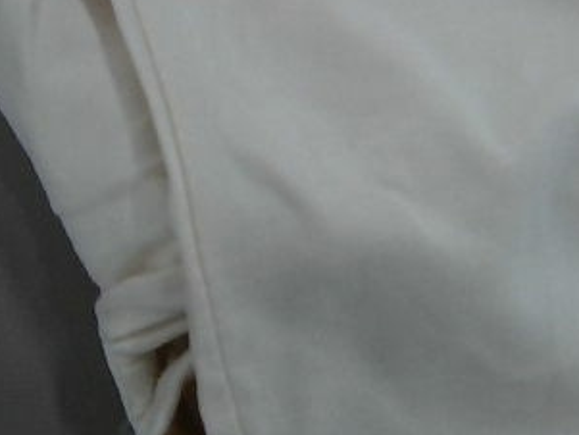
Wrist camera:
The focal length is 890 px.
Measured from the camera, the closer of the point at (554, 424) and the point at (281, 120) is the point at (281, 120).
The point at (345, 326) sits 17.1 centimetres from the camera.
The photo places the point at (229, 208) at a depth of 16.0 centimetres.
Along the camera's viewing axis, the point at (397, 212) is 17.3 centimetres out.
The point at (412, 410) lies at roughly 18.3 centimetres from the camera.
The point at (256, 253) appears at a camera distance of 16.1 centimetres.
